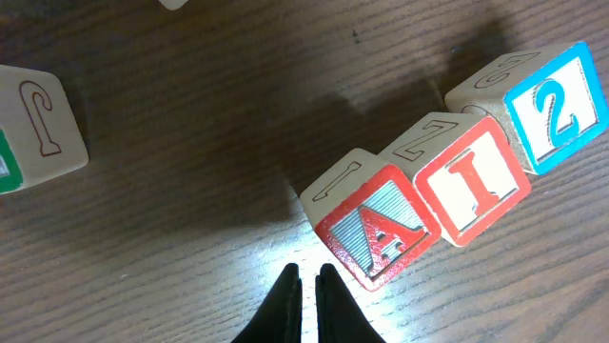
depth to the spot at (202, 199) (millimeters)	109
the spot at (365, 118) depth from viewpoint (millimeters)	113
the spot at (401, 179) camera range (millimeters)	87
